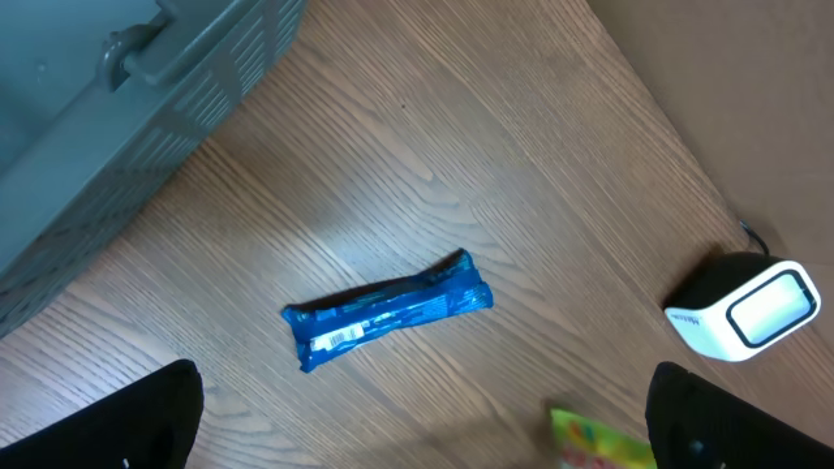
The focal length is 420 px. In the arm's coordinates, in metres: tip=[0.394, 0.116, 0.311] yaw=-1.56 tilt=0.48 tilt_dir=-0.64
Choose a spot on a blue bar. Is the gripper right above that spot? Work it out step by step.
Blue bar: at (387, 310)
Where the gripper would land: (317, 243)
Offset right in the picture ≈ 0.060 m
Offset up in the picture ≈ -0.060 m
Picture right, in the arm's axes = (cos(yaw), sin(yaw)) = (cos(-1.56), sin(-1.56)) = (0.011, -1.000)
Picture up, in the arm's axes = (-sin(yaw), cos(yaw)) = (1.000, 0.011)
Move = offset right × picture right + offset up × picture up = 0.060 × (0.011, -1.000) + (-0.060) × (1.000, 0.011) = (-0.059, -0.061) m
Target = tip + move = (0.394, 0.116) + (-0.059, -0.061) = (0.335, 0.055) m
Length of the move = √((-0.059)² + (-0.061)²) = 0.085 m
Lined up (within 0.02 m)? 0.085 ≥ 0.02, so no
